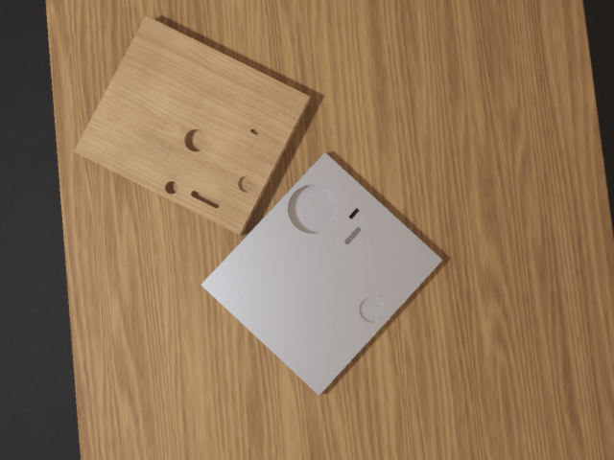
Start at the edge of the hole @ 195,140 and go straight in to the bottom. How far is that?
about 0.8 centimeters
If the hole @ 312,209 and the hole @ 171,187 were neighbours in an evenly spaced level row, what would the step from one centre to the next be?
about 14.9 centimeters
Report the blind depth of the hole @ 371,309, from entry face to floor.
about 0.3 centimeters
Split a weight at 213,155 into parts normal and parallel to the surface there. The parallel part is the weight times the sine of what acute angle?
about 0°
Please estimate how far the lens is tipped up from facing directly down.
about 3°
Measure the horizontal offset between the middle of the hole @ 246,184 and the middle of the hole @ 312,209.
about 7.4 centimeters
